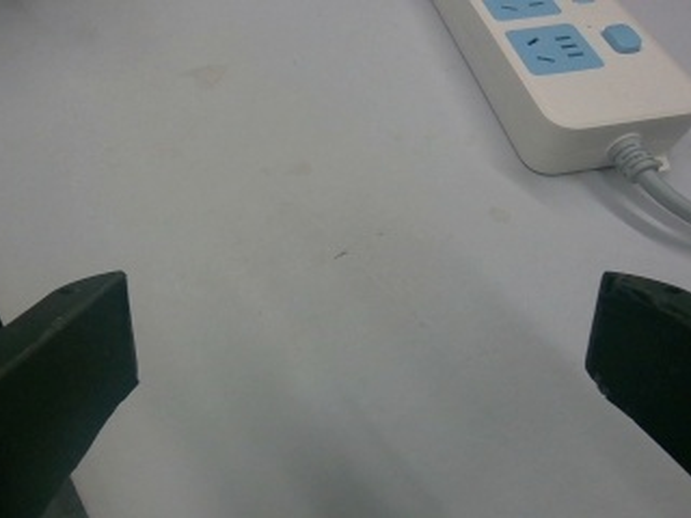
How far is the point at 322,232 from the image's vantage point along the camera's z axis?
0.192m

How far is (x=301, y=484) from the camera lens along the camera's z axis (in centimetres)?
14.1

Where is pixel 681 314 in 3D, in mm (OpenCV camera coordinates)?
(53, 9, 77)

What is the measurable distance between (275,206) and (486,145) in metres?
0.102

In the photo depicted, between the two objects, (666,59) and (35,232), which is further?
(666,59)

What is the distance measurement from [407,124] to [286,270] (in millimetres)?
99

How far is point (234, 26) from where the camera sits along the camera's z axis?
0.893 ft

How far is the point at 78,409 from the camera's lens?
0.236 ft

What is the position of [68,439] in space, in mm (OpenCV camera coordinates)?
(-43, 28, 70)

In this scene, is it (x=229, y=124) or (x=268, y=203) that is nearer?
(x=268, y=203)

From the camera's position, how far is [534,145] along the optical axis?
204 millimetres

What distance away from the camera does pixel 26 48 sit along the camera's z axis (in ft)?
0.856

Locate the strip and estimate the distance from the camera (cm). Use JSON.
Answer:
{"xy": [575, 74], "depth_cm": 20.6}

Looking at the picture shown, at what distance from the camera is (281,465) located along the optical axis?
0.473 ft

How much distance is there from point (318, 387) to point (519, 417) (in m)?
0.066

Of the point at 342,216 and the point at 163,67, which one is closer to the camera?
the point at 342,216

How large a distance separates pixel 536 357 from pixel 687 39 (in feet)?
0.723

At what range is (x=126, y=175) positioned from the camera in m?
0.208
